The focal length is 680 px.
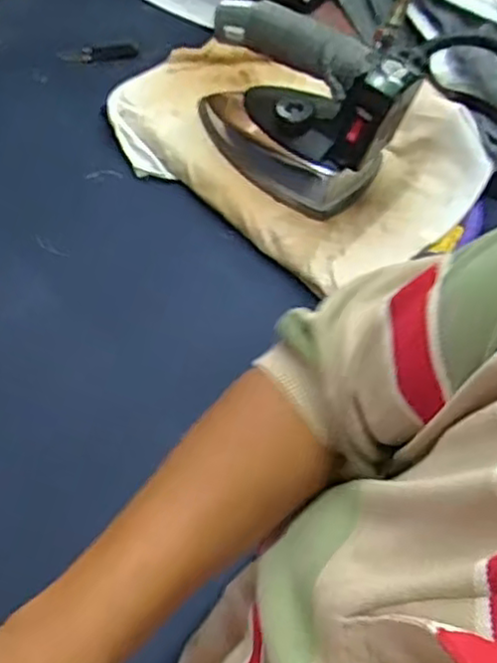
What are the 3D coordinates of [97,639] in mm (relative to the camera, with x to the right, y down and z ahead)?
(-60, 122, 254)

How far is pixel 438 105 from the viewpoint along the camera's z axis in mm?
709

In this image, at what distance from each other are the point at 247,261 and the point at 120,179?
0.565ft

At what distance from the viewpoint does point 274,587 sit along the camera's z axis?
0.302 m

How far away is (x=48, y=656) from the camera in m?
0.235

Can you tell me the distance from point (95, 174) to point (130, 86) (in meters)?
0.108

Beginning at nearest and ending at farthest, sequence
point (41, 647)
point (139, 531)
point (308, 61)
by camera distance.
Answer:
point (41, 647) < point (139, 531) < point (308, 61)

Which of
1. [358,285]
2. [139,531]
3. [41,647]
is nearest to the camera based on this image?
[41,647]

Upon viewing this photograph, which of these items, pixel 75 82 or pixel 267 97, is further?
pixel 75 82

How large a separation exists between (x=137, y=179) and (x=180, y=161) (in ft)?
0.163

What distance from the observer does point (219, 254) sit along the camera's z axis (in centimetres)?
67.7

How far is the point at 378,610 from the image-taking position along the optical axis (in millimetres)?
226

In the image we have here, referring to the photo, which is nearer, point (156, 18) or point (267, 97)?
point (267, 97)

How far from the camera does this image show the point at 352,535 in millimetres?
284

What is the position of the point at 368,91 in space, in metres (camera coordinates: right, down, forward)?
(0.094, -0.195, 0.601)

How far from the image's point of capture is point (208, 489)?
313 millimetres

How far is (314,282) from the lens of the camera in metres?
0.641

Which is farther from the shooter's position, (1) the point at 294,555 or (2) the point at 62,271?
(2) the point at 62,271

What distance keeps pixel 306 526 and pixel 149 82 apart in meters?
0.588

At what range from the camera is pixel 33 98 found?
0.805 metres

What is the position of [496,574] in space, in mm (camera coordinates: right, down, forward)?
(70, 70, 201)

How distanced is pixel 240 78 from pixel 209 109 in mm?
84
